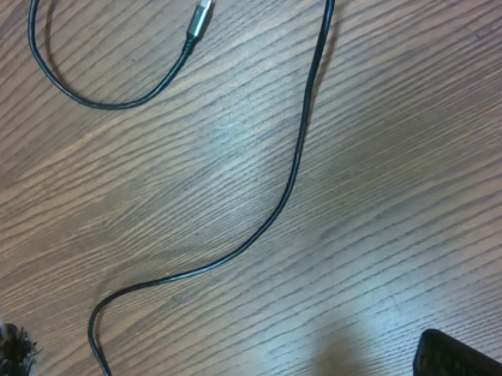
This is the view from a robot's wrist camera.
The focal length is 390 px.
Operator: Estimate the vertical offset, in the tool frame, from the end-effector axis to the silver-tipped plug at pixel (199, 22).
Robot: 7.5 cm up.
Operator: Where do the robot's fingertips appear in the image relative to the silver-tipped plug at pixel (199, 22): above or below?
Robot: Below.
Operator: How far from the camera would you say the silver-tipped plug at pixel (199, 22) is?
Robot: Approximately 29.1 cm.
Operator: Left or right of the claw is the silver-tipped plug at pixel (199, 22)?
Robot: Left.
